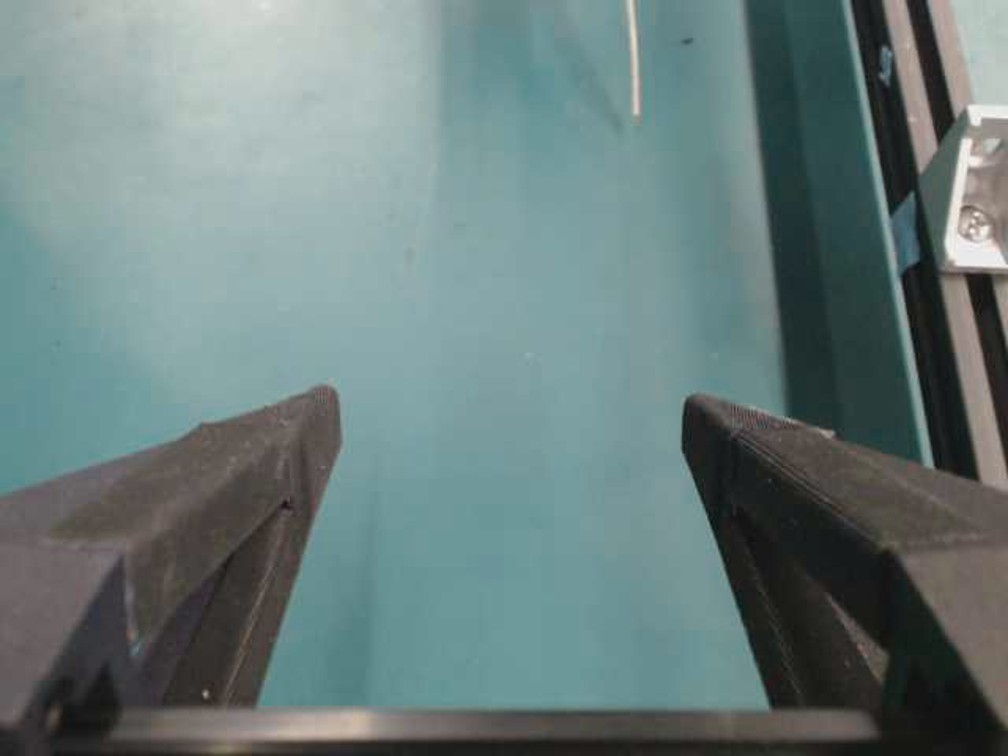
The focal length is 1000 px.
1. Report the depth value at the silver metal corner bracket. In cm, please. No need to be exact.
24 cm
